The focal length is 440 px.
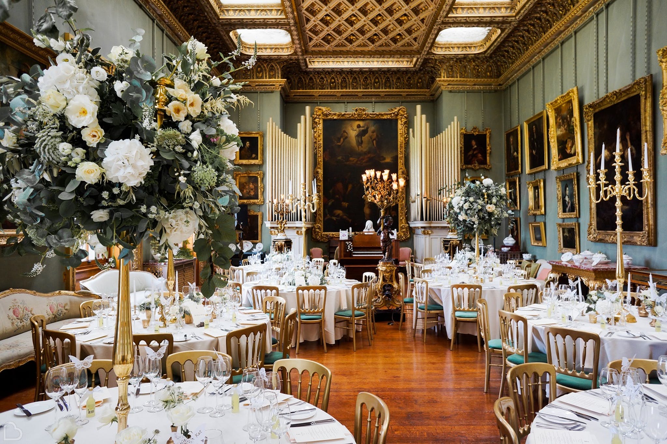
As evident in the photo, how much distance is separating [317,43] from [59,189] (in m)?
10.8

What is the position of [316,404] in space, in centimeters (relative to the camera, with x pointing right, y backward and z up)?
(-9, -249, -103)

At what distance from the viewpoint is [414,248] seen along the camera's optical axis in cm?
1280

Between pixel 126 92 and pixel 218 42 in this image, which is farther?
pixel 218 42

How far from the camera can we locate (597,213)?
7.31 metres

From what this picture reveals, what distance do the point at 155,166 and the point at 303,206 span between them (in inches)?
399

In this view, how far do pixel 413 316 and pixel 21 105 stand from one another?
774 cm

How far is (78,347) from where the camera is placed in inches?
140

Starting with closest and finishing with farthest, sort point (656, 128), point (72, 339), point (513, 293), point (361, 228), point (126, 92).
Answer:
point (126, 92)
point (72, 339)
point (513, 293)
point (656, 128)
point (361, 228)

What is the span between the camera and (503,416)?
2080 millimetres

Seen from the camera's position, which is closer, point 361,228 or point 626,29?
point 626,29

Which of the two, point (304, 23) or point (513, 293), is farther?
point (304, 23)

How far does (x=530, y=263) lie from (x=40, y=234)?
915cm

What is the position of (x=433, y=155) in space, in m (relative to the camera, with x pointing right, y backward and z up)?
(2.72, -11.92, 1.81)

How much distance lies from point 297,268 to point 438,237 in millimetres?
5268

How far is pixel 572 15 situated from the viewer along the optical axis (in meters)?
8.02

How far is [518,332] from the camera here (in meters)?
4.23

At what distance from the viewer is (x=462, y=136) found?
1183 centimetres

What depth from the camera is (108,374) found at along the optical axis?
124 inches

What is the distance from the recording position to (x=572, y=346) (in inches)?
149

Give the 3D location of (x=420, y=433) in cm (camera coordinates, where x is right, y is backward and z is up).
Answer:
(72, -368, -177)

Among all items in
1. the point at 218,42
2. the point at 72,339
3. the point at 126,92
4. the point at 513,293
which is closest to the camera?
the point at 126,92

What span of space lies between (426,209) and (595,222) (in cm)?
489
